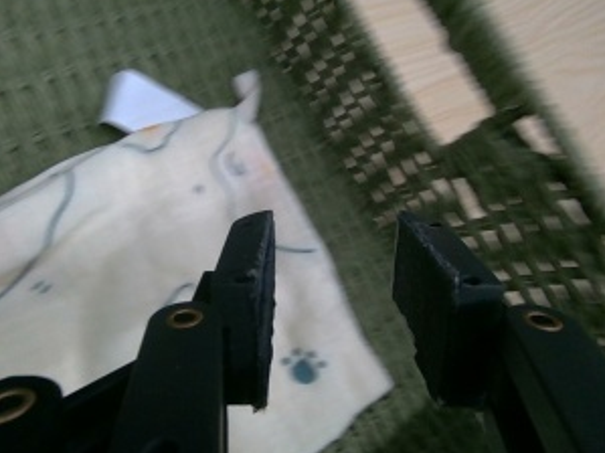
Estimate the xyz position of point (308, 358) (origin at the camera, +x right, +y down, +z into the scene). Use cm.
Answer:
(0.3, 5.6, 18.7)

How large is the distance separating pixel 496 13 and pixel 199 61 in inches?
9.84

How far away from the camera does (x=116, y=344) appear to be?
16.4 cm

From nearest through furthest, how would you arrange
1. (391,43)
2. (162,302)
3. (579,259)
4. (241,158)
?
(579,259) < (162,302) < (241,158) < (391,43)

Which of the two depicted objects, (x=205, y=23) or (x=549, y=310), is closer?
(x=549, y=310)

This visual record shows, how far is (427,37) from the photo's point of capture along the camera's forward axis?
300 mm

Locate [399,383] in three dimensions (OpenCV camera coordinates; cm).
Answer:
(4.7, 7.6, 21.5)

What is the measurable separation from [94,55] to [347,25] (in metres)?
0.121

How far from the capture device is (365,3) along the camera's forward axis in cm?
28.9

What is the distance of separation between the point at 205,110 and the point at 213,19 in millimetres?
72

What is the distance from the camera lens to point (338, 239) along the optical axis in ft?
0.739

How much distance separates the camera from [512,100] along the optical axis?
0.139 m

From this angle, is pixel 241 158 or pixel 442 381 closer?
pixel 442 381

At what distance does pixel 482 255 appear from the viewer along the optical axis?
0.593 feet

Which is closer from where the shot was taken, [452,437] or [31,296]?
[31,296]

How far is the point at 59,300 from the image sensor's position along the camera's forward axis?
161 mm

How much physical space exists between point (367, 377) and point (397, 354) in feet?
0.106

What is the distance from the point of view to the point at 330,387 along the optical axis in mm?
187

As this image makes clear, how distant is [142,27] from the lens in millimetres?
222

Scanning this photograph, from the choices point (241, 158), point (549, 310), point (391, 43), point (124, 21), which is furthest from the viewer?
point (391, 43)

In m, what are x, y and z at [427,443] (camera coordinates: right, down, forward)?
(0.060, 0.104, 0.211)

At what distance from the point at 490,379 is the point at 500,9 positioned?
35.8 centimetres

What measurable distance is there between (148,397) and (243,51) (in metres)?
0.219
